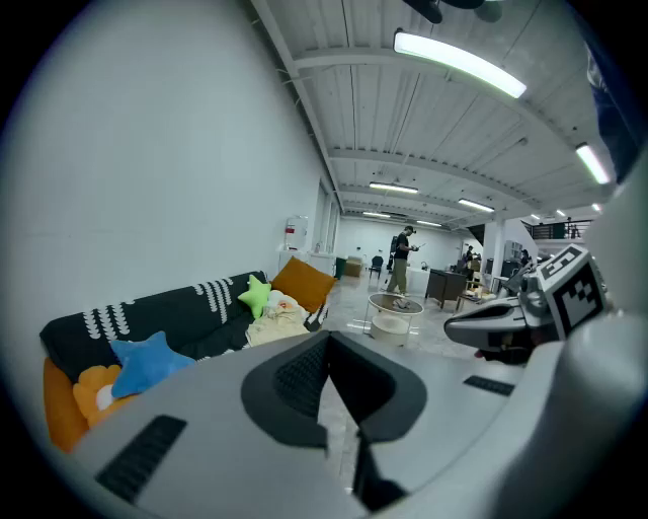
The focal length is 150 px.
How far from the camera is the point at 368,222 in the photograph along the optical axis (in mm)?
4930

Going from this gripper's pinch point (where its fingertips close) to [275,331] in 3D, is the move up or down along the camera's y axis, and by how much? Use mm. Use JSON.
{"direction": "down", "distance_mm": 404}

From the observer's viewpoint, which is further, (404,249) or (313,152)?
(404,249)

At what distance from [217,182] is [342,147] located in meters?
2.675

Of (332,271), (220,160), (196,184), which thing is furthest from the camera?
(332,271)

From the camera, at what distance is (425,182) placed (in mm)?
3330

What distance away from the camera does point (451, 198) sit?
373.1 cm

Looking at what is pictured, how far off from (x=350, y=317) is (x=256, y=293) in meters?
1.464

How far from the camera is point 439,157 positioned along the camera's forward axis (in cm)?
219.6

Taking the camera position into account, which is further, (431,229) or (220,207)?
(431,229)

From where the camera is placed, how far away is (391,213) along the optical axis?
15.597ft

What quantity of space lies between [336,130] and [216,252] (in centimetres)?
260.0

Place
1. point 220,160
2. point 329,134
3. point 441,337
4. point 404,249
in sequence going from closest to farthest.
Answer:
point 220,160 → point 441,337 → point 329,134 → point 404,249

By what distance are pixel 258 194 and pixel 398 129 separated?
229.0 centimetres

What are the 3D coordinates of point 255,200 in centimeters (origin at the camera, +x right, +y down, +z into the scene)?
(-62.3, -52.0, 123.5)

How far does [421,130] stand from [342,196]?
127.46 inches

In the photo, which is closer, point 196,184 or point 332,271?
point 196,184

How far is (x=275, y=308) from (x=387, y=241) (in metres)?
4.547

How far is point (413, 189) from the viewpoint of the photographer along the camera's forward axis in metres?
3.220

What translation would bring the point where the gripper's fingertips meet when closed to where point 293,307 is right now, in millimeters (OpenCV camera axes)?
(-266, 331, 1041)

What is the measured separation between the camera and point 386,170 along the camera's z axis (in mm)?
3221

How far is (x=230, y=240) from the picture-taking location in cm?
102.2

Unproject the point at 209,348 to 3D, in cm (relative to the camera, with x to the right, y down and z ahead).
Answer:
(-60.8, 46.6, 61.1)

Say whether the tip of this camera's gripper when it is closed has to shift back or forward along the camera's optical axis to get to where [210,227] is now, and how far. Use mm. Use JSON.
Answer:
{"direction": "forward", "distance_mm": 716}

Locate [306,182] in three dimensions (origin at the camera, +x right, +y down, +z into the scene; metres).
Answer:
(-0.327, -1.257, 2.366)

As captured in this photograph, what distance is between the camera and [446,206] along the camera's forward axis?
396.2 cm

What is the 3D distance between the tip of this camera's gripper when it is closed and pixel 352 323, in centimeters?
202.7
